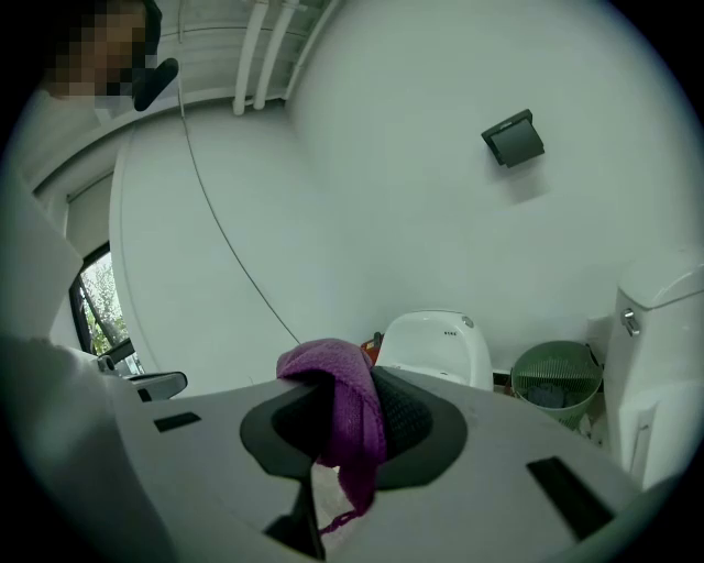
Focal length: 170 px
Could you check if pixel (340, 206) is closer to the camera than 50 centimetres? no
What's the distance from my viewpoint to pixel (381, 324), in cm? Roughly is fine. 129
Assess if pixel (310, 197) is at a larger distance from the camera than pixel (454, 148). yes
